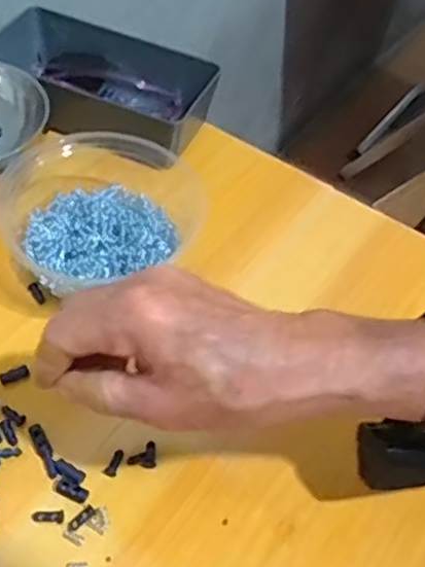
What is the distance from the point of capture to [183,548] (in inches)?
13.92

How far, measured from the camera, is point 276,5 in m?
0.967

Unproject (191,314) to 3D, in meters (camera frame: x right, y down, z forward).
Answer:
(-0.009, 0.013, 0.283)

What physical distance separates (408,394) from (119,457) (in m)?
0.171

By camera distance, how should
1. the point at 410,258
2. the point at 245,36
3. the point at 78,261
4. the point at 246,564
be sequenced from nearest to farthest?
the point at 246,564 < the point at 78,261 < the point at 410,258 < the point at 245,36

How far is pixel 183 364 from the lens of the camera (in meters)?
0.278

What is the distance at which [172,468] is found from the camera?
1.249 feet

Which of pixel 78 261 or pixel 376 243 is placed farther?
pixel 376 243

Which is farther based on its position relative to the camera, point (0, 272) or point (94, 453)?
point (0, 272)

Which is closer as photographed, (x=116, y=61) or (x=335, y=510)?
(x=335, y=510)

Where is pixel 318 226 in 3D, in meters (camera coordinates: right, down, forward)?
(0.087, -0.046, 0.561)

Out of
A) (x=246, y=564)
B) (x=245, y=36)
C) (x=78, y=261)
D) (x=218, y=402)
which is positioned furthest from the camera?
(x=245, y=36)

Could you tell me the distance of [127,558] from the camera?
346 mm

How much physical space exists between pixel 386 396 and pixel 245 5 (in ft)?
2.405

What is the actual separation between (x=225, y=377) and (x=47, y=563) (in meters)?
0.155

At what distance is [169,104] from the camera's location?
22.51 inches

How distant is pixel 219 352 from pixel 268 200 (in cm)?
31.1

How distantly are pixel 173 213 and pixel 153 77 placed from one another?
16.9cm

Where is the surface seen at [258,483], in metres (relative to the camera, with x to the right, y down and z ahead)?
(0.027, 0.117, 0.381)

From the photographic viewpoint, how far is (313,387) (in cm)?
28.4

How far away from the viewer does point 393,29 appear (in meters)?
1.678

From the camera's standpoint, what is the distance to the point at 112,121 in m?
0.518
